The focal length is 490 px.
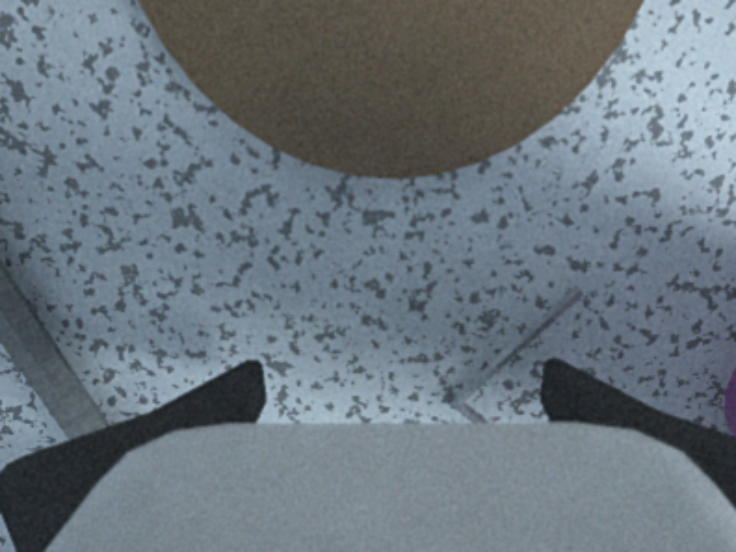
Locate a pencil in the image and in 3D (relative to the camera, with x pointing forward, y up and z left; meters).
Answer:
[2, 302], at (0.115, -0.006, 0.081)

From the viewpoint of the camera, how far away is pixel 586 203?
110 millimetres

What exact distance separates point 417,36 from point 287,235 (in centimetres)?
5.0

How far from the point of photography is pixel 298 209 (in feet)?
0.371

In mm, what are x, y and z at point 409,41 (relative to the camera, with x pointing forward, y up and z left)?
(97, 46, -8)

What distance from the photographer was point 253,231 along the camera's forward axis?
0.378ft

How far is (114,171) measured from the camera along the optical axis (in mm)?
112

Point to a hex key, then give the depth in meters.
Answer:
[508,355], 0.120 meters

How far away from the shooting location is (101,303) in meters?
0.123

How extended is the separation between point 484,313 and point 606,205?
0.037 m

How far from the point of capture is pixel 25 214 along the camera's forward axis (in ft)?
0.381

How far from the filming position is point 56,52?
10.5 cm

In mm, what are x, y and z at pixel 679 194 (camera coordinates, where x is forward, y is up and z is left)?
(108, 19, -71)

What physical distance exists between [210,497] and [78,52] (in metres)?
0.097

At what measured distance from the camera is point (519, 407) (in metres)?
0.128

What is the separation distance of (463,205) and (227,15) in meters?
0.061
